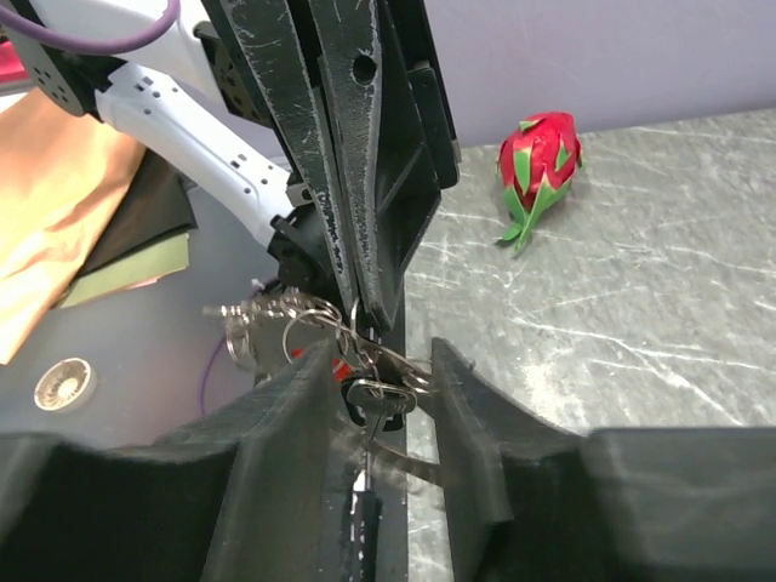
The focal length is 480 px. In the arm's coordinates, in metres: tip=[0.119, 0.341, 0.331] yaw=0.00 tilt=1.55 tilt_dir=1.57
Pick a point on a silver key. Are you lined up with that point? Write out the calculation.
Silver key: pixel (381, 400)
Where the gripper would land if lowered vertically: (379, 347)
Offset right in the image ≈ -0.001 m
Offset up in the image ≈ -0.013 m
Image right, in the arm's axes = (cos(yaw), sin(yaw)) = (cos(0.00), sin(0.00)) = (1.000, 0.000)
Image up, in the arm's axes = (-sin(yaw), cos(yaw)) = (0.000, 1.000)
Move = offset right × image right + offset up × image up = -0.001 × (1.000, 0.000) + (-0.013) × (0.000, 1.000) = (-0.001, -0.013) m
Goal = tip + move = (0.119, 0.341) + (-0.001, -0.013) = (0.118, 0.328) m
Distance to move = √((-0.001)² + (-0.013)²) = 0.013 m
Lined up (within 0.02 m)? 0.013 < 0.02, so yes
